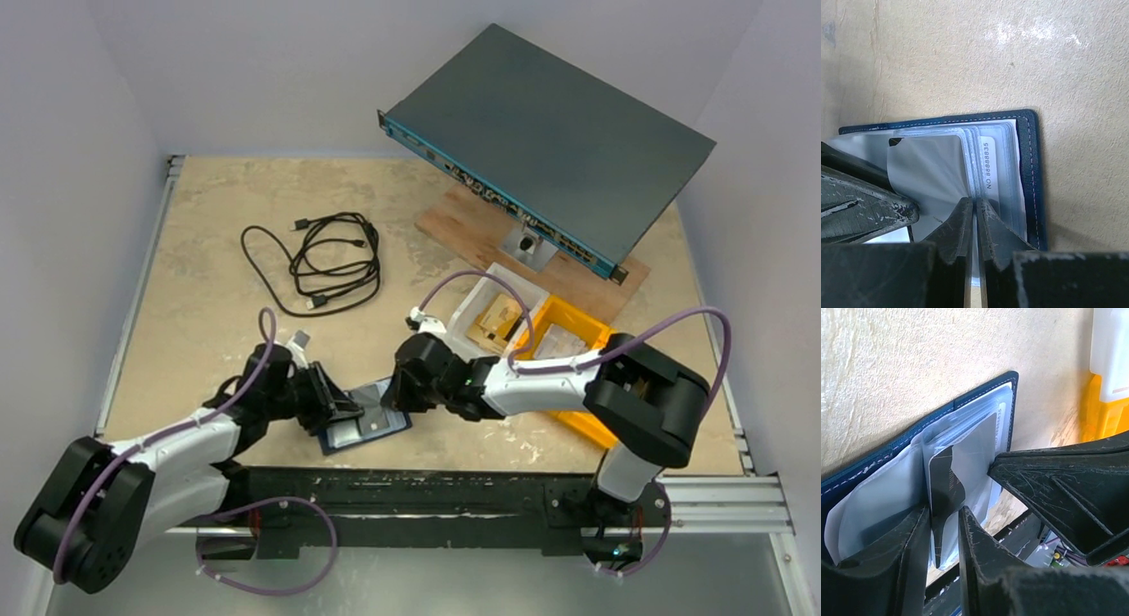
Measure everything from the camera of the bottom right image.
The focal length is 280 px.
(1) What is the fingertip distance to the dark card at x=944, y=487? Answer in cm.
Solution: 1.5 centimetres
